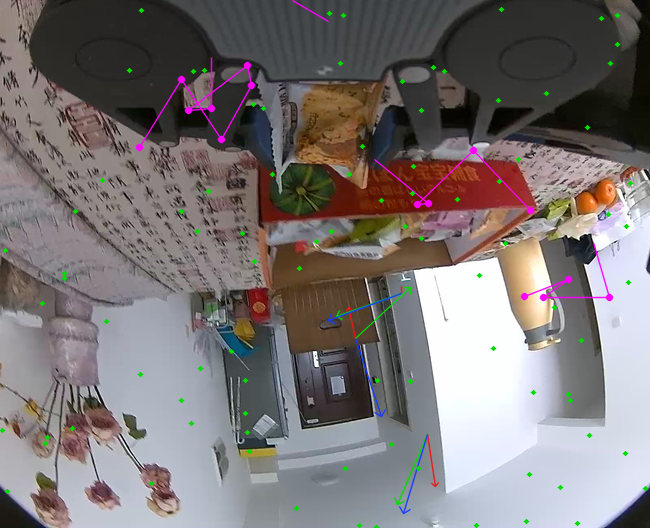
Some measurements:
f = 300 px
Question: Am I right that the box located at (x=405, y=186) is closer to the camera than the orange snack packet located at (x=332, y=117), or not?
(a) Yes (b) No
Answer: b

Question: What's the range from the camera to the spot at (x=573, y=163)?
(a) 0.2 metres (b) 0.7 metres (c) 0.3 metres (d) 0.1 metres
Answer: c

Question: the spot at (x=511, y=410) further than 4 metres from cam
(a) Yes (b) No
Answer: b

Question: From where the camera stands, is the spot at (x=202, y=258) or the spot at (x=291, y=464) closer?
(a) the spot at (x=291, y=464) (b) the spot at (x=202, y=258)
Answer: b

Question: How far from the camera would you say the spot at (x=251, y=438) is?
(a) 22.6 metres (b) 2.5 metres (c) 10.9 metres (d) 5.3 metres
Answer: b

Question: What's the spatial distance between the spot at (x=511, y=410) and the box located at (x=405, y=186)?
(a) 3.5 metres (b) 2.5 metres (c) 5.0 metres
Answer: a

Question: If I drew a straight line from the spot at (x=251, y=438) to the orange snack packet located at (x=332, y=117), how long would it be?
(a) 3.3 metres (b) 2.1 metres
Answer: a

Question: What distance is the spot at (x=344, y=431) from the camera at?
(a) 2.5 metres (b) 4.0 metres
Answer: b

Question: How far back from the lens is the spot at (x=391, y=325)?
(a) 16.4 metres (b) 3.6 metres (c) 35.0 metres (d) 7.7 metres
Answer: b

